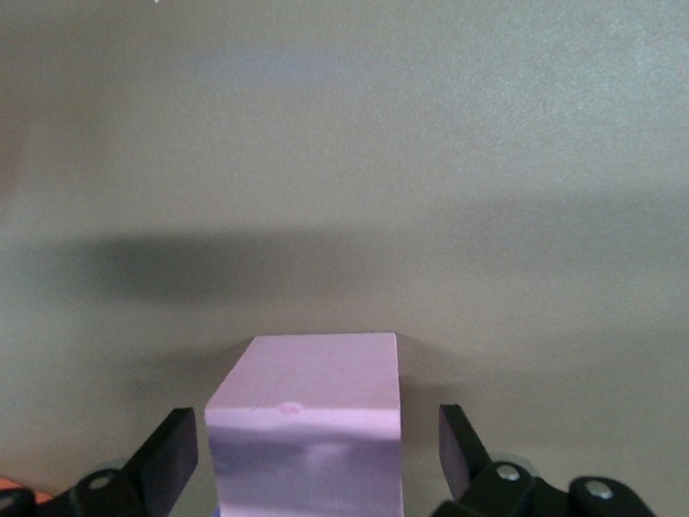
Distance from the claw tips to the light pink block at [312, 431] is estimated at 1.8 inches.
